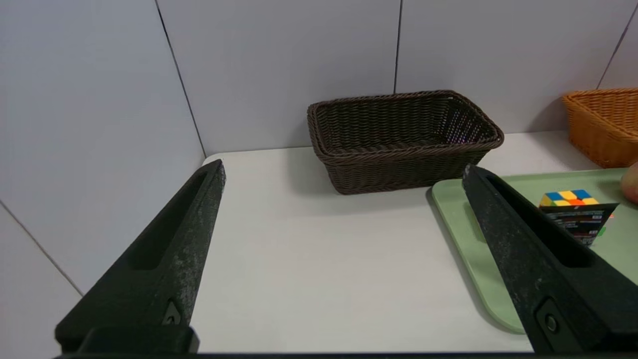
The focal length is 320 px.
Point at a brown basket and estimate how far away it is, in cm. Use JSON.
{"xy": [397, 141], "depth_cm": 65.6}
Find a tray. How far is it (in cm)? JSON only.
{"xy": [614, 246], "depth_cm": 42.5}
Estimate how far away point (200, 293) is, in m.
0.416
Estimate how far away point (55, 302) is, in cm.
28.7
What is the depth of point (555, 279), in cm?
7.4
